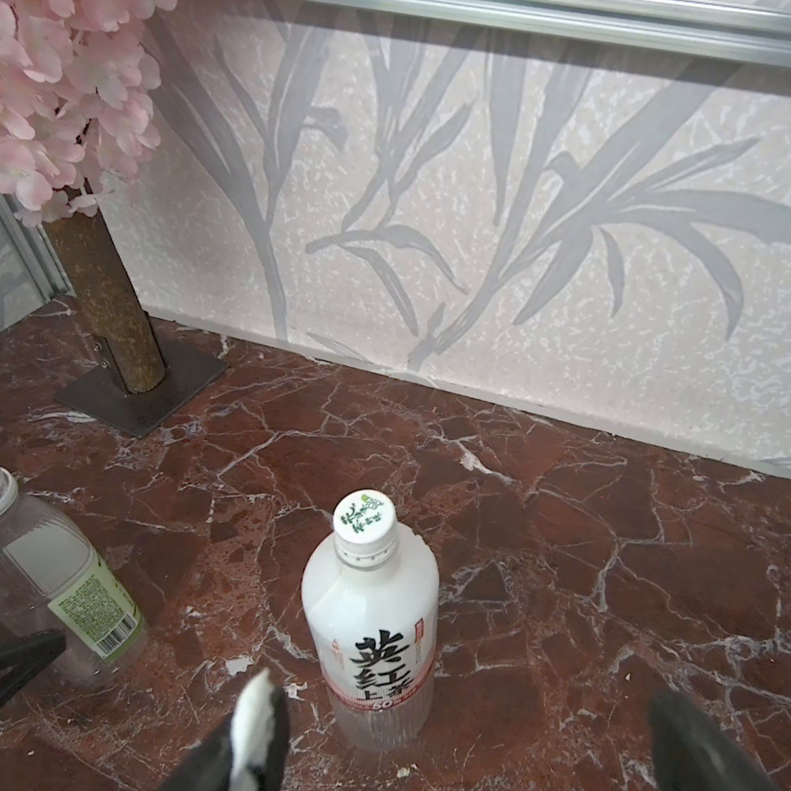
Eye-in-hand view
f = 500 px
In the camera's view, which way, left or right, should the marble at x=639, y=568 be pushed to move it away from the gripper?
right
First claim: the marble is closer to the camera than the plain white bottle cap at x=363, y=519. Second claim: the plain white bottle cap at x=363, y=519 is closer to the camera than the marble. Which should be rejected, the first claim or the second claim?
the first claim
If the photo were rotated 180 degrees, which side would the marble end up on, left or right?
left
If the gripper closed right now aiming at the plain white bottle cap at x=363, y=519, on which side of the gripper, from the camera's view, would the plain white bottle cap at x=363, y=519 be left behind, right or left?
left
